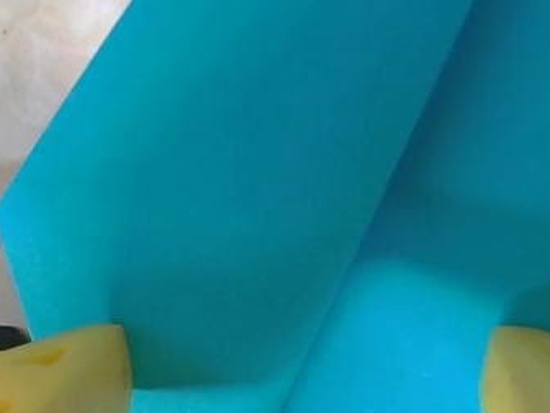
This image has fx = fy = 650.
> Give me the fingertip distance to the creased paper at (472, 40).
roughly 0.050 m
